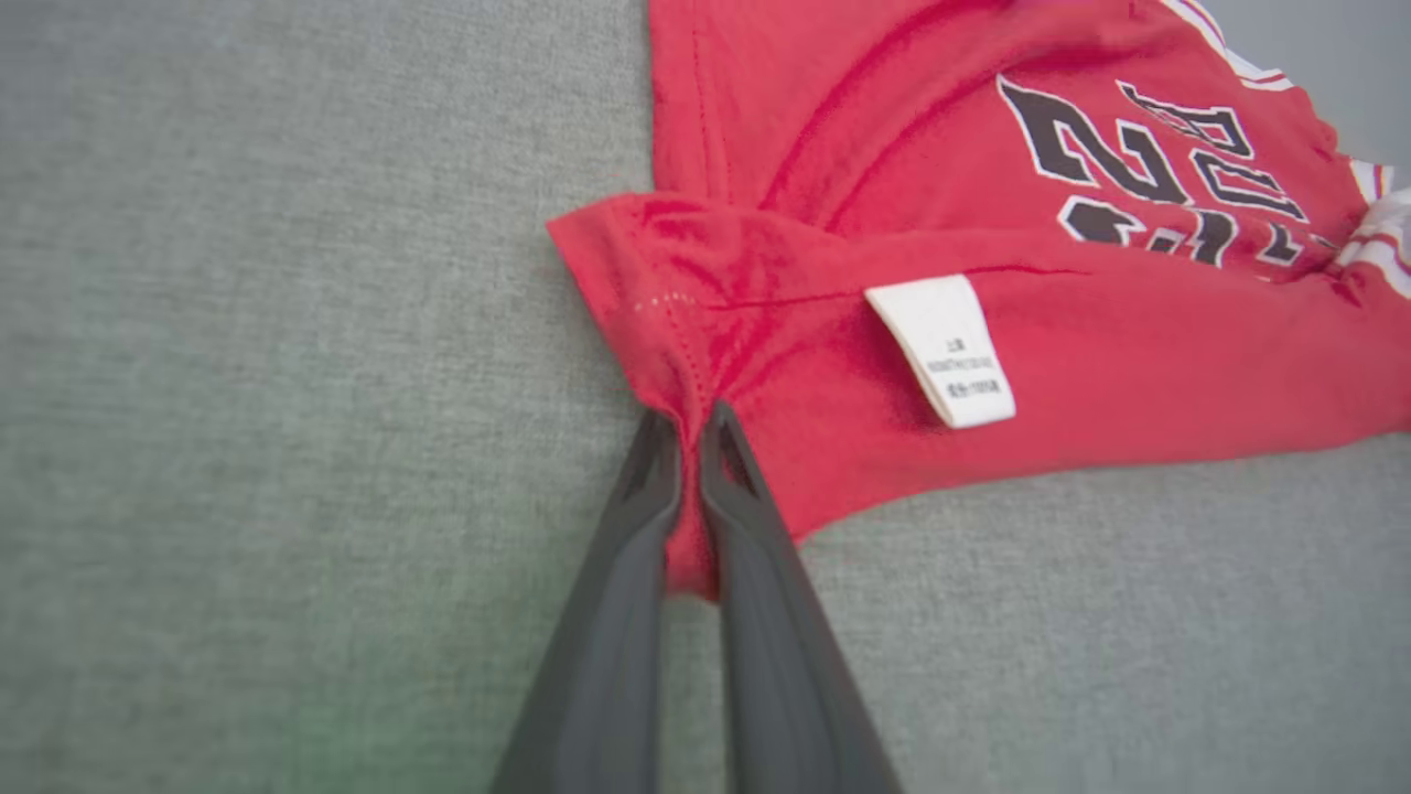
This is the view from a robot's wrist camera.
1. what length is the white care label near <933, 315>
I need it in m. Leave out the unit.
0.033
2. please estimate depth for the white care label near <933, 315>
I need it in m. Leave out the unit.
0.111
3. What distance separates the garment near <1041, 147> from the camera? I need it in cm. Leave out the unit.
17.1
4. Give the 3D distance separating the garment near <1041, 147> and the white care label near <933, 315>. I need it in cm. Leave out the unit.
10.5
